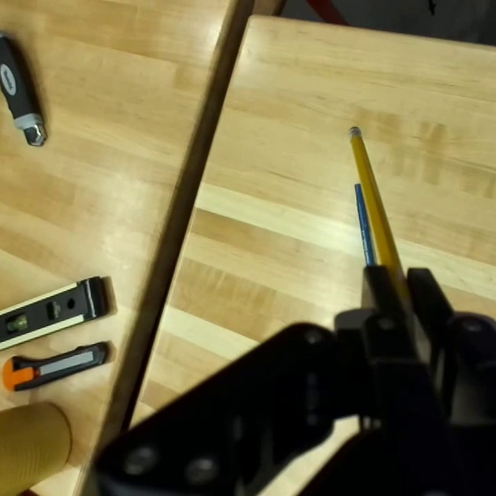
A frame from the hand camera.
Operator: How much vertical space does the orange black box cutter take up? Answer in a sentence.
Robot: In this pose, the height of the orange black box cutter is 0.7 inches.
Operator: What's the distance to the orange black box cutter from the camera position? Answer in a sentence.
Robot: The z-distance from the camera to the orange black box cutter is 22.2 inches.
